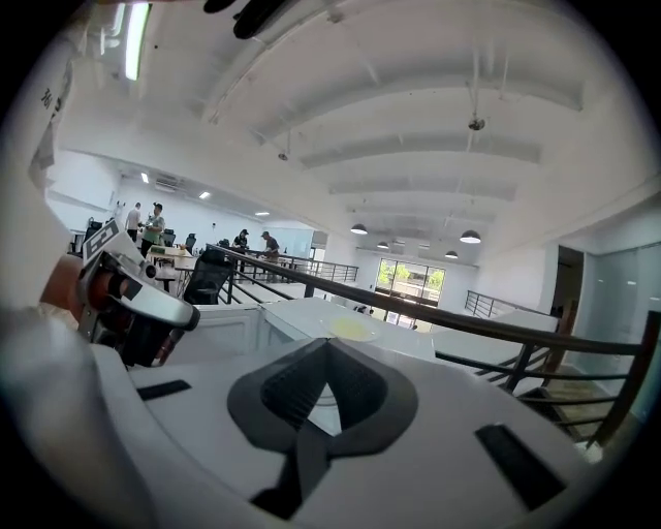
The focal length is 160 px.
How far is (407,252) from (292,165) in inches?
211.76

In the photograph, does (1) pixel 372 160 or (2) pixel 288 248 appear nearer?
(1) pixel 372 160

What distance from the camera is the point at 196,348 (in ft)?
0.94

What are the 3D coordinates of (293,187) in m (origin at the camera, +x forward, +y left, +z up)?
(4.309, 1.022, 2.225)

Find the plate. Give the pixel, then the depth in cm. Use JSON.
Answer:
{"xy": [352, 330], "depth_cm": 36.1}

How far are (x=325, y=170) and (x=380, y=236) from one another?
373.6 centimetres

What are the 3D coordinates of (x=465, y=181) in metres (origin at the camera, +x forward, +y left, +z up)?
(2.735, -3.213, 1.918)

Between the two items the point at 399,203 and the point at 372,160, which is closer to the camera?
the point at 372,160

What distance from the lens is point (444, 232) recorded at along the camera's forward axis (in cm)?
539.9

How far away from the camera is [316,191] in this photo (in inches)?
196.09

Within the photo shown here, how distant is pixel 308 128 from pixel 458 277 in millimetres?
7200

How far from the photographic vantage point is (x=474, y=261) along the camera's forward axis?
5036 mm

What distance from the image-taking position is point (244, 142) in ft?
9.24

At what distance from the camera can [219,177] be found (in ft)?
9.05

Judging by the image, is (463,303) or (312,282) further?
(463,303)

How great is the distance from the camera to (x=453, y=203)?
362.6 centimetres

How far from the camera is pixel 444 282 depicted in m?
5.54

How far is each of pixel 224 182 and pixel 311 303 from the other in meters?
3.80
